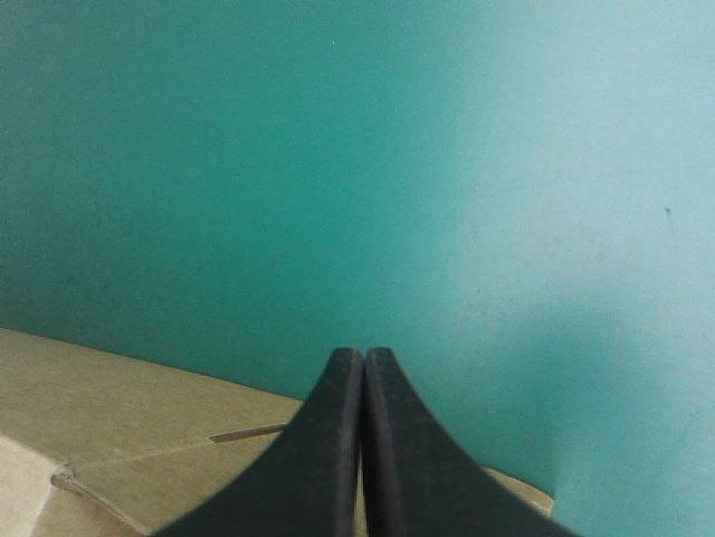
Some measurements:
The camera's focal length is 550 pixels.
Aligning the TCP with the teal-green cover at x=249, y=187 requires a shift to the left.
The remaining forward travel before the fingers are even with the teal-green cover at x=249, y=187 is 0.228m.
